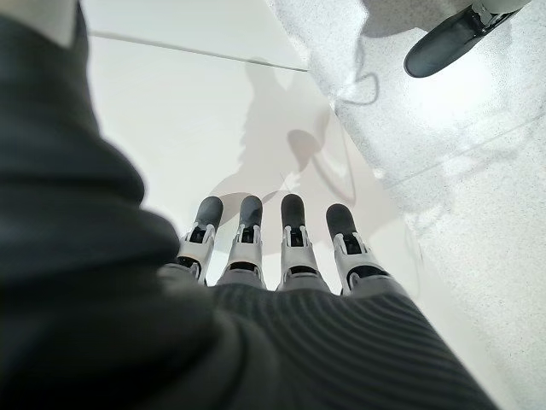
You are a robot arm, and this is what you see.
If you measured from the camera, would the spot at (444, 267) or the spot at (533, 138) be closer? The spot at (533, 138) is closest.
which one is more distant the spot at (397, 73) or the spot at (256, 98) That's the spot at (397, 73).
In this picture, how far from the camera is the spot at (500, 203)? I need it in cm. It's 49.8 cm away.
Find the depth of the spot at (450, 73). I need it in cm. Its depth is about 47.4 cm.
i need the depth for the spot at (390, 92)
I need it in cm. That's 51.7 cm.
